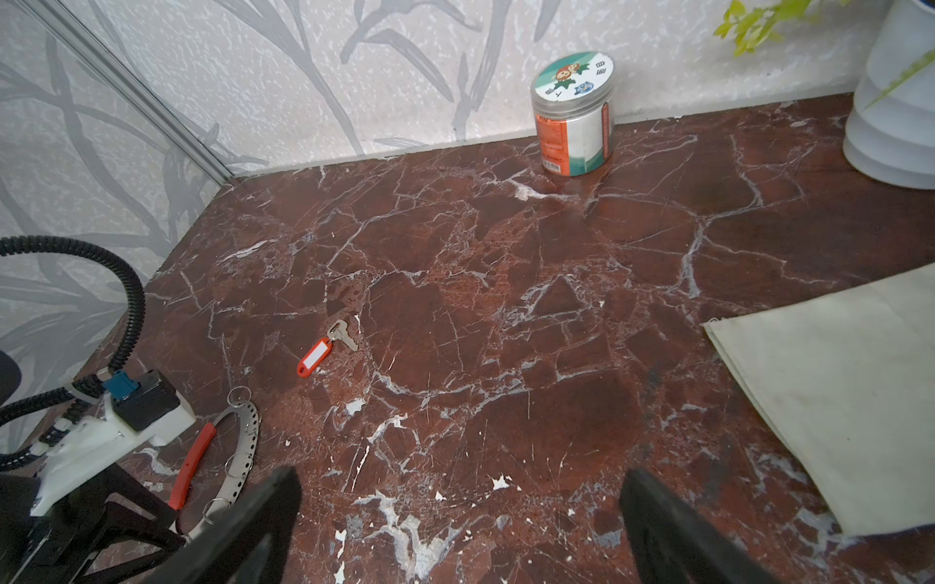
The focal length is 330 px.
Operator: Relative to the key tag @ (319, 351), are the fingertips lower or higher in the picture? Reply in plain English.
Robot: In the picture, the fingertips appear lower than the key tag @ (319, 351).
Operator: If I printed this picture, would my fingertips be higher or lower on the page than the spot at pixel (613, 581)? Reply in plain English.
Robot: The fingertips are higher in the picture.
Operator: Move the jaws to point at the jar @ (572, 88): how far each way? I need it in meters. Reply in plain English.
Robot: The move is 0.120 meters right and 0.112 meters up.
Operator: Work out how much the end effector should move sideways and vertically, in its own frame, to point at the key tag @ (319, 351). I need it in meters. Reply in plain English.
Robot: Aligning the claw with the key tag @ (319, 351) in the tool frame takes 0.151 meters left and 0.135 meters down.
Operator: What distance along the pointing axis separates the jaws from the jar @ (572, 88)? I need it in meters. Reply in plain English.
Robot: The jar @ (572, 88) is 0.311 meters ahead.
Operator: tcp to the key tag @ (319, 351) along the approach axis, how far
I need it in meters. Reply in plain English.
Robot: Something like 0.247 meters.
